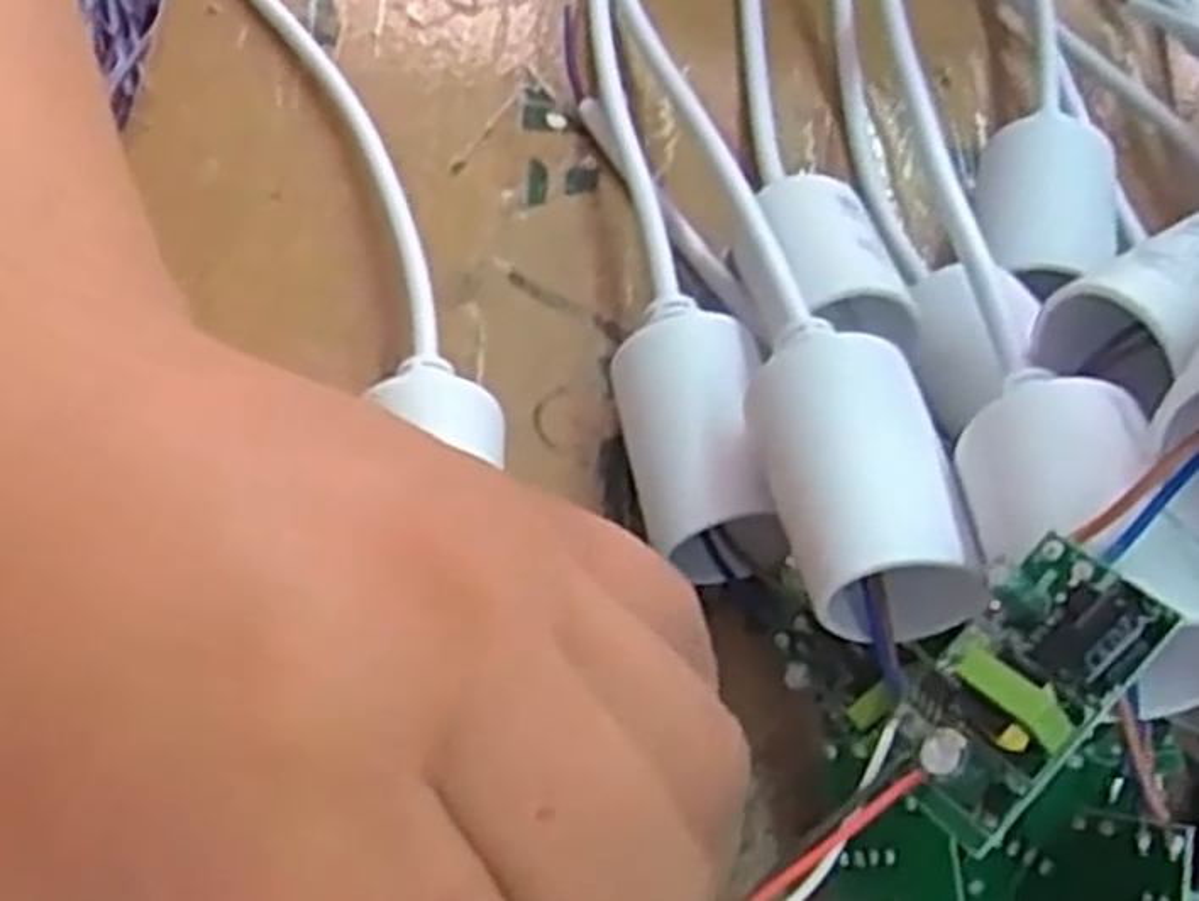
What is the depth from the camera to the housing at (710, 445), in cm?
23.1
